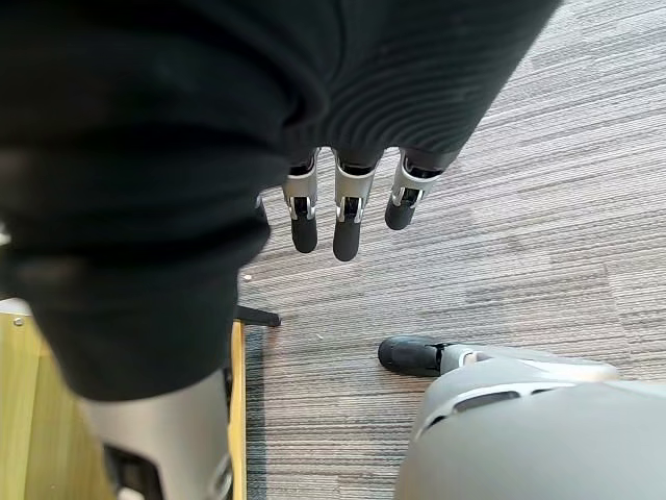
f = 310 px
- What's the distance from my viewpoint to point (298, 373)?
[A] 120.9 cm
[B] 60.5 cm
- B
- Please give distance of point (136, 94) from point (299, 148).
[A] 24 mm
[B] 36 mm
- B
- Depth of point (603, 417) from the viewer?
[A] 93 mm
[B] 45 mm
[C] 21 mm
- A
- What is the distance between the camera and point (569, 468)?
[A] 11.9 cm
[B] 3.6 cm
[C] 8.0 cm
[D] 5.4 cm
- C
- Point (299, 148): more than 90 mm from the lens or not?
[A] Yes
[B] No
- B
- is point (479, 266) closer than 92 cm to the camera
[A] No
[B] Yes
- B
